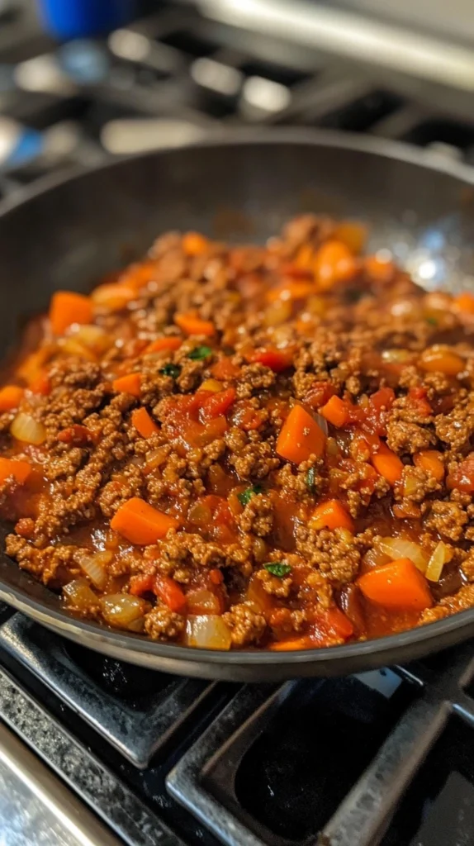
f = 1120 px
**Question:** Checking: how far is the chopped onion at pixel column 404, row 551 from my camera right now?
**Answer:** 14.3 inches.

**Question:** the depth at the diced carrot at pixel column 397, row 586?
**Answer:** 13.9 inches.

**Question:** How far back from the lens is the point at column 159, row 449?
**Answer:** 15.2 inches.

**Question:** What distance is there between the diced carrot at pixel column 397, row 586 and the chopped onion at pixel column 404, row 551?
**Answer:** 0.6 inches.

